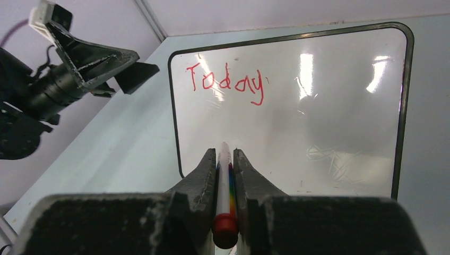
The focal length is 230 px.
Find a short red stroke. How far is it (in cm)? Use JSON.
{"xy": [255, 86], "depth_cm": 29.0}
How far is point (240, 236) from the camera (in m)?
0.08
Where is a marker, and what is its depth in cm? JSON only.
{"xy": [225, 231], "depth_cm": 7.3}
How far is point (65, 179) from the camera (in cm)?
53.9
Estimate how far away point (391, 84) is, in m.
0.22
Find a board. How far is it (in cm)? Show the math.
Position in the image: (297, 96)
Opposite edges: (172, 103), (405, 110)
Apparent span = √((405 − 172)² + (110 − 103)²) = 233 px
Physical span ≈ 29.4 cm
Depth = focal length × physical span ÷ apparent span = 230 × 29.4 ÷ 233 = 29.0 cm
